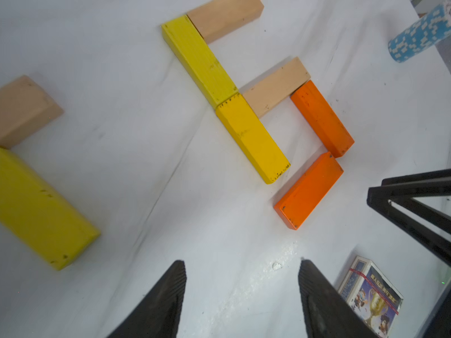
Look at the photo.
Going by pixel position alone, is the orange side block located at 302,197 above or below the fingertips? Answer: above
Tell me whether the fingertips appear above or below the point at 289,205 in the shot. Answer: below
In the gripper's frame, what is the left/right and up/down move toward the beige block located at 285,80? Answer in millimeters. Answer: right 48 / up 71
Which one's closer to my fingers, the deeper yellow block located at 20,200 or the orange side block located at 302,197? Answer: orange side block
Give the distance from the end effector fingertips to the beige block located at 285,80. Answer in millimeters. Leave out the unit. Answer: 189
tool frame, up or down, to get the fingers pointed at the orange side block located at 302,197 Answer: down
